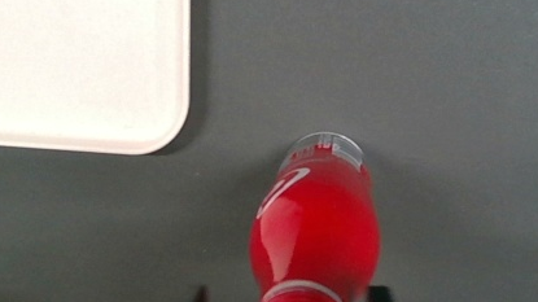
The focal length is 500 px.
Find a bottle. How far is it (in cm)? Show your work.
Pixel: (318, 230)
Endpoints: (252, 269), (372, 278)
Span in the image = √((372 - 252)² + (278 - 269)²) = 120 px
Actual span ≈ 4.2 cm
Depth = focal length × actual span / span in the image = 500 × 4.2 / 120 = 17.5 cm
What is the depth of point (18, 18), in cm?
29.0
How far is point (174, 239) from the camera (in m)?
0.310
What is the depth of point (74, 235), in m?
0.311
